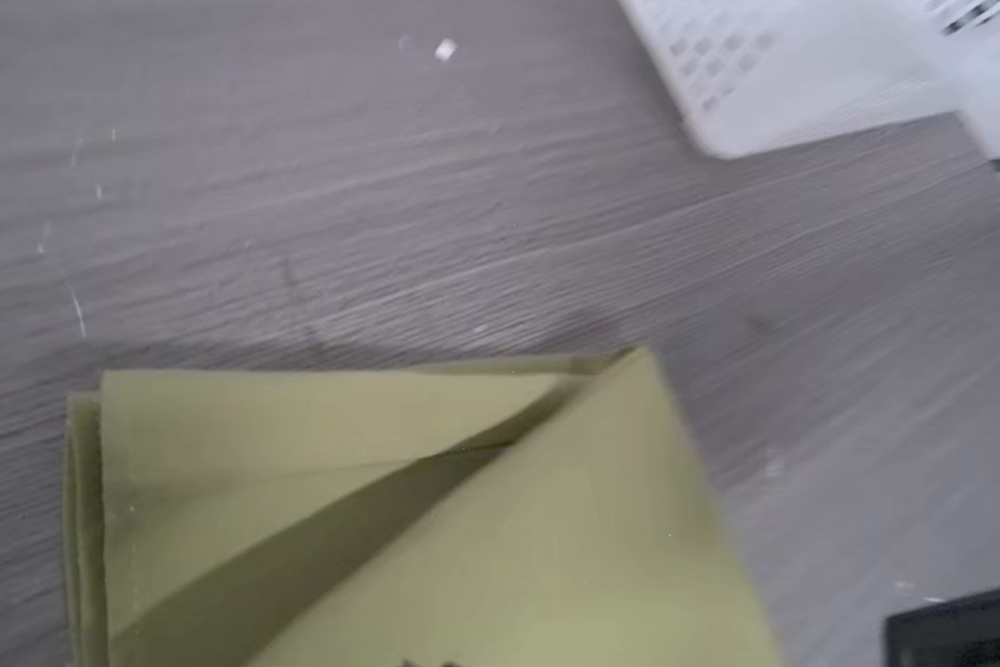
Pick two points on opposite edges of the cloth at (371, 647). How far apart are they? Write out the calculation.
Real size ≈ 21.2 cm
Opposite edges: (73, 647), (772, 647)
Apparent size = 772 − 73 = 699 px
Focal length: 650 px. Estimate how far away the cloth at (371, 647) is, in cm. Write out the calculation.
Distance = focal length × real size ÷ apparent size = 650 × 21.2 ÷ 699 = 19.7 cm
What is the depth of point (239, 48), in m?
0.241
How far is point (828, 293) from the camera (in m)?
0.316
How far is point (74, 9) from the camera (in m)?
0.222
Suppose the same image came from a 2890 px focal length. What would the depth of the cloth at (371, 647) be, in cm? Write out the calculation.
Distance = focal length × real size ÷ apparent size = 2890 × 21.2 ÷ 699 = 87.7 cm
